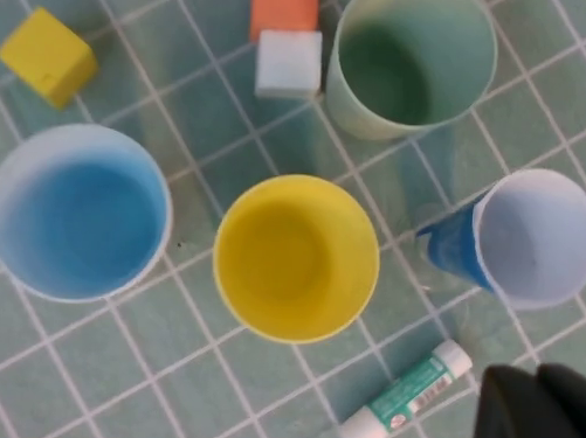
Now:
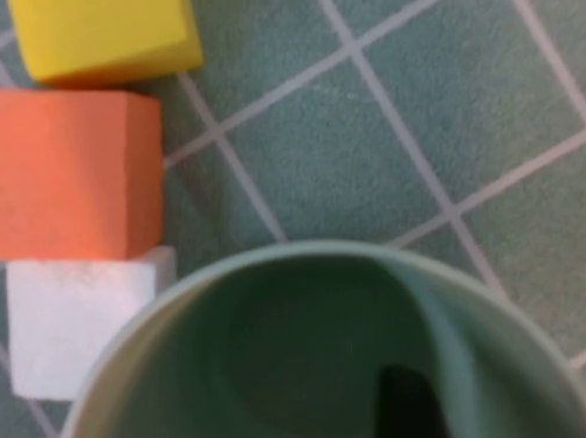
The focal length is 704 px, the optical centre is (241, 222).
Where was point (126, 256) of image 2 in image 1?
[313, 28]
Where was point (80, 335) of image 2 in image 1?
[290, 64]
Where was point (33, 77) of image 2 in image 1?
out of view
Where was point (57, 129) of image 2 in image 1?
out of view
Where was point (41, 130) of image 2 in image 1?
out of view
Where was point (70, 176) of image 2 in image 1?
out of view
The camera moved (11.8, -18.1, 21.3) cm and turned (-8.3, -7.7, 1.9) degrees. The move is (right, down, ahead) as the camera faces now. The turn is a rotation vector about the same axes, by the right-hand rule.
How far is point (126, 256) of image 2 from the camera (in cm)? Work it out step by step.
Same point in image 1: (313, 28)
Lens distortion: small
Corrected for the turn = (313, 28) rotated by (8.3, 7.7, -1.9) degrees = (408, -98)
Shift in y = -98 - 256 = -354 px
Pixels from centre = -98 - 222 = -320 px
Depth = (focal length · move down - pixels from centre · move ahead) / shift = (704 · (-18.1) - (-320) · 21.3) / (-354) = (-12742.4 - (-6816)) / (-354) = -5926.4 / (-354) = 16.7 cm
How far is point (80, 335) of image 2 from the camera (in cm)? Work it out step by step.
Same point in image 1: (290, 64)
Lens distortion: small
Corrected for the turn = (290, 64) rotated by (8.3, 7.7, -1.9) degrees = (384, -55)
Shift in y = -55 - 335 = -390 px
Pixels from centre = -55 - 222 = -277 px
Depth = (focal length · move down - pixels from centre · move ahead) / shift = (704 · (-18.1) - (-277) · 21.3) / (-390) = (-12742.4 - (-5900.1)) / (-390) = -6842.3 / (-390) = 17.5 cm
